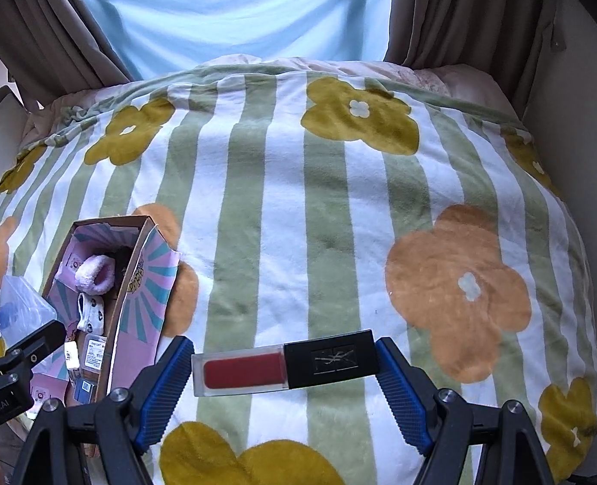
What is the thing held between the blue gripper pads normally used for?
It looks like a lip colour, which is used to add colour to the lips.
please estimate depth for the black cap seen at (330, 359)
Around 9.9 cm.
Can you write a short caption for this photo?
A gripper holds a tube of red lip colour above a bed with a striped, flowery cover.
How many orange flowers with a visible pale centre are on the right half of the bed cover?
One
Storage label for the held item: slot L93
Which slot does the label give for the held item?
Slot L93
What's the depth of point (346, 349) in this frame?
Approximately 10.0 cm.
